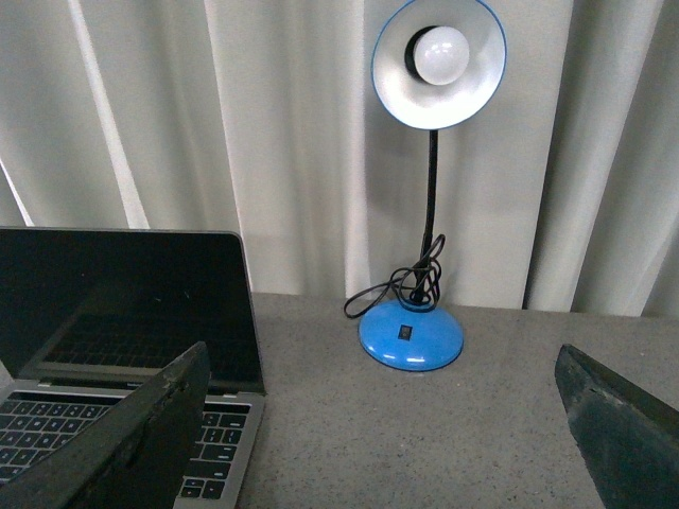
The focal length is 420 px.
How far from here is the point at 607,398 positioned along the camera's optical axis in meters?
0.082

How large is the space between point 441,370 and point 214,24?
0.487 meters

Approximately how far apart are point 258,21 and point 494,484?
546 mm

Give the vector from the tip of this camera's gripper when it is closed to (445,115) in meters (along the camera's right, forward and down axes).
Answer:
(0.092, 0.298, -0.159)

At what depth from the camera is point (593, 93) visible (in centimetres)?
48.5

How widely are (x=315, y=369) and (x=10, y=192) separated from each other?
560 mm

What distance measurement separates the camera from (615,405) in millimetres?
80

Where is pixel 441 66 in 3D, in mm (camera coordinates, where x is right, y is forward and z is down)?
(91, 373, -172)

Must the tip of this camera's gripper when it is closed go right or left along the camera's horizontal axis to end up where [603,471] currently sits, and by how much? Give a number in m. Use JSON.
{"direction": "right", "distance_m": 0.045}

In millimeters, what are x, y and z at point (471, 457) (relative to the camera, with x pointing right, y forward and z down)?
(132, 421, 199)

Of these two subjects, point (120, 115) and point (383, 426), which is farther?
point (120, 115)

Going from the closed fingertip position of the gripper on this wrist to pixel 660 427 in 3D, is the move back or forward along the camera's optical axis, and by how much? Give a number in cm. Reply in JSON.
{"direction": "back", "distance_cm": 2.9}

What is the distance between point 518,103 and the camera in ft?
1.595

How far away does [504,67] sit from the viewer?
0.361 metres

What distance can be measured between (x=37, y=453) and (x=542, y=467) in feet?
1.646

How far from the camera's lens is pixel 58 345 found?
1.524ft

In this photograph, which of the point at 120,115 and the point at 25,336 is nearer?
the point at 25,336

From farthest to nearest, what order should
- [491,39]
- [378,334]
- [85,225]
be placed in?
1. [85,225]
2. [378,334]
3. [491,39]

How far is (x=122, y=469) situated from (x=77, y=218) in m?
0.734

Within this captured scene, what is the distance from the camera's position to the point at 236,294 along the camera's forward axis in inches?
15.94

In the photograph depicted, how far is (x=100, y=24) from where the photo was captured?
48.8cm

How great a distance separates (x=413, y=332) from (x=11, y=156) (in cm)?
62.0

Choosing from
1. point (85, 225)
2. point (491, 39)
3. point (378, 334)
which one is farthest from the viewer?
point (85, 225)

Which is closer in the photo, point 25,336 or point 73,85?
point 25,336

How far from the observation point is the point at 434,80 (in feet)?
1.261

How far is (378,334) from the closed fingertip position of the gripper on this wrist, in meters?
0.465

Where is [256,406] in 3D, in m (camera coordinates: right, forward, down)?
(-0.092, 0.466, 0.163)
